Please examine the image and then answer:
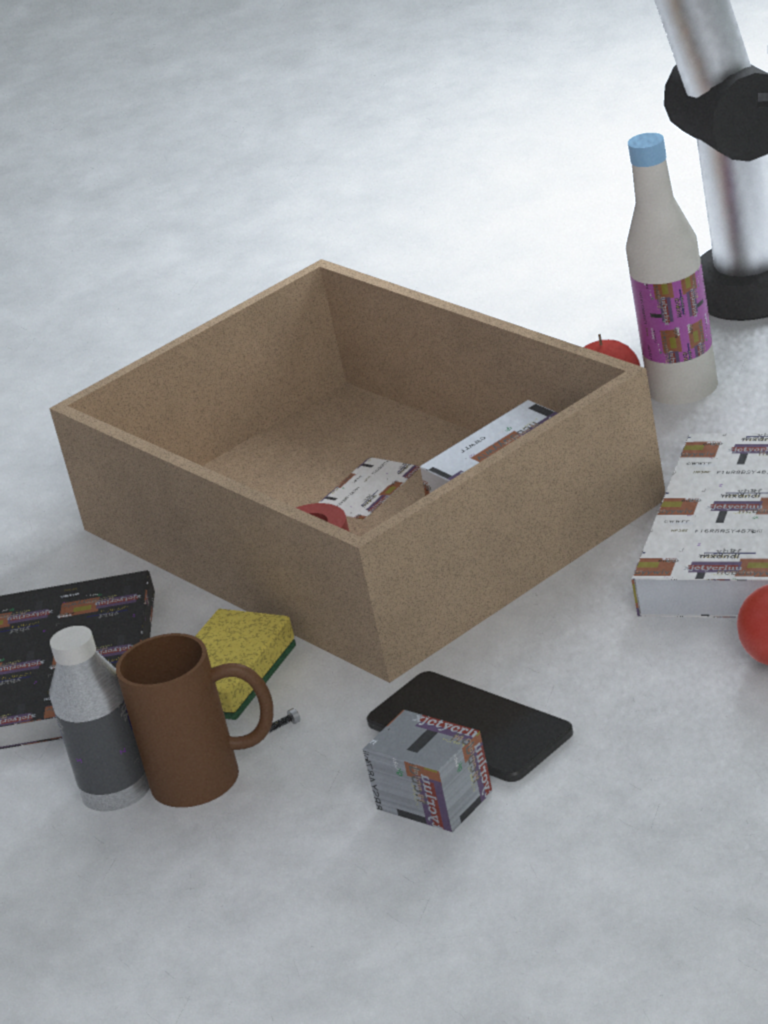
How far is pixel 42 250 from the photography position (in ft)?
9.178

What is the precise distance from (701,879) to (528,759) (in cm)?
18.1

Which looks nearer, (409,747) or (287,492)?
(409,747)

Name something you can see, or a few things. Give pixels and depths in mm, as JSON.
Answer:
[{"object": "mug", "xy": [185, 718], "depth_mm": 1870}, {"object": "phone", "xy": [486, 712], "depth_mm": 1922}]

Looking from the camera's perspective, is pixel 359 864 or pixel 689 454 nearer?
pixel 359 864

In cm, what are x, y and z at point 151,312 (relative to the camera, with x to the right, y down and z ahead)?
(-22.7, -19.5, 261.8)

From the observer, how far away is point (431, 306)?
2.246m

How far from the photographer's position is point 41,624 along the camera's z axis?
6.947ft

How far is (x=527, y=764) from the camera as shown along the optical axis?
1.860 metres

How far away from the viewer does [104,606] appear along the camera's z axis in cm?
212.3

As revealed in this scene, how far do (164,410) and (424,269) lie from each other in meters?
0.406

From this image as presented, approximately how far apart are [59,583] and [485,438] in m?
0.378

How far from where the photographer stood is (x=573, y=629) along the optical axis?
6.583 ft

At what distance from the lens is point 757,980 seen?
164.1cm

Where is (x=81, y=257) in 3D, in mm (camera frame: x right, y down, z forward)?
(-312, -263, 2763)

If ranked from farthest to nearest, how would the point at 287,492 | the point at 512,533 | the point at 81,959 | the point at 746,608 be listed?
1. the point at 287,492
2. the point at 512,533
3. the point at 746,608
4. the point at 81,959

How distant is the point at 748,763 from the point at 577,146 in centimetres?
108.8

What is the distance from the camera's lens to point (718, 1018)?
1619 millimetres
